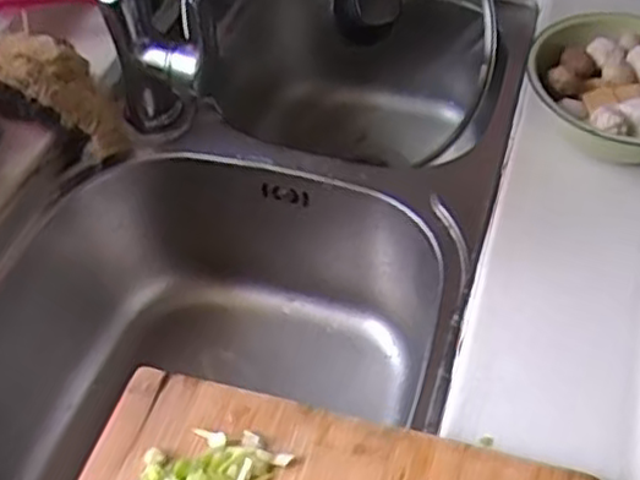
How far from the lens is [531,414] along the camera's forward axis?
52.4 centimetres

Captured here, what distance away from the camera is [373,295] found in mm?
808

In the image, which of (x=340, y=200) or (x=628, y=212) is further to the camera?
(x=340, y=200)

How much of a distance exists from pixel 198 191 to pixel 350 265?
0.161 metres

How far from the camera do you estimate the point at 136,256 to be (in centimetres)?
77.1

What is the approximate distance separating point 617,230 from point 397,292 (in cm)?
23.2

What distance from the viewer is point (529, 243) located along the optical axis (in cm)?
60.7

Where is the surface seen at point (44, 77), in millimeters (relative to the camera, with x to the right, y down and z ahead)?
(-222, -131, 688)

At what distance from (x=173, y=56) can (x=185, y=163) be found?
9.9 cm

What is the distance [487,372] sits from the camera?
53.7 centimetres

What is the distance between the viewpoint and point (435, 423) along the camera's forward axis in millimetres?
571

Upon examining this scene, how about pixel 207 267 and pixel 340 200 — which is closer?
pixel 340 200

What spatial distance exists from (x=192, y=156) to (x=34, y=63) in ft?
0.483

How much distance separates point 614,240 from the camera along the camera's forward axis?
614 millimetres

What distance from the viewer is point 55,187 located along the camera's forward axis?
0.702 m

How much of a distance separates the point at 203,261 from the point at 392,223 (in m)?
0.245

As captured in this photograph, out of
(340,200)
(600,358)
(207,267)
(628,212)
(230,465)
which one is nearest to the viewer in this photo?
(230,465)

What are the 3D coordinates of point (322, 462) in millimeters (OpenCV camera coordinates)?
(2, 133, 485)

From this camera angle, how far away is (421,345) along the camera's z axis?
0.774 meters

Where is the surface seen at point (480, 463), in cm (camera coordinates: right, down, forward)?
(9.7, 13.5, 48.0)

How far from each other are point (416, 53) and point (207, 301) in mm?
372

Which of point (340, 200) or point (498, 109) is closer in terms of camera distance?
point (340, 200)

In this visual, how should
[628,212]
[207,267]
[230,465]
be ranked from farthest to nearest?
[207,267]
[628,212]
[230,465]
